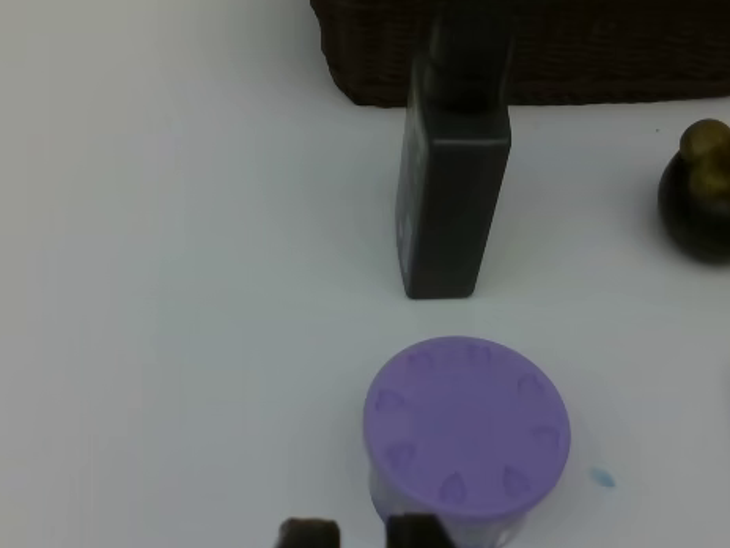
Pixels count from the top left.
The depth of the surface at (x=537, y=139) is 20.6 inches.
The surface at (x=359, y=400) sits 16.3 inches from the camera.
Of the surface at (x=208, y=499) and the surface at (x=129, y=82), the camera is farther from the surface at (x=129, y=82).
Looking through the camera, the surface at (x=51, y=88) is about 20.8 inches away.
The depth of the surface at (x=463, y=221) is 16.0 inches.
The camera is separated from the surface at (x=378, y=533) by 14.8 inches.
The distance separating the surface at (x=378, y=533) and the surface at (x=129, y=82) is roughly 11.7 inches.
